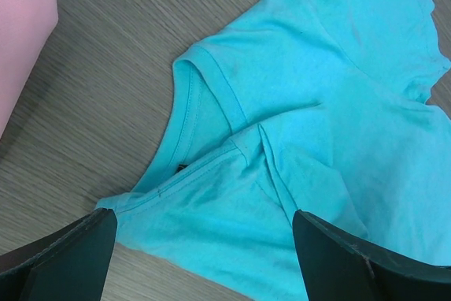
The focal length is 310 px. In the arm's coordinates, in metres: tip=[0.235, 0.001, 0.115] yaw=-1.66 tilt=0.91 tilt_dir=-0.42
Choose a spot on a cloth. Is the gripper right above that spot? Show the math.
Cloth: at (301, 113)
Where the gripper would land: (161, 199)
Offset right in the image ≈ 0.133 m
Offset up in the image ≈ 0.073 m
Image right, in the arm's axes = (cos(yaw), sin(yaw)) = (cos(-1.66), sin(-1.66)) = (-0.089, -0.996)
Image up, in the arm's axes = (-sin(yaw), cos(yaw)) = (0.996, -0.089)
Move = offset right * image right + offset up * image up = 0.133 * (-0.089, -0.996) + 0.073 * (0.996, -0.089) = (0.061, -0.139) m
Target = tip + move = (0.235, 0.001) + (0.061, -0.139) = (0.296, -0.138) m
Distance to move = sqrt(0.061^2 + (-0.139)^2) = 0.152 m
Lined up (within 0.02 m)? 0.152 >= 0.02, so no
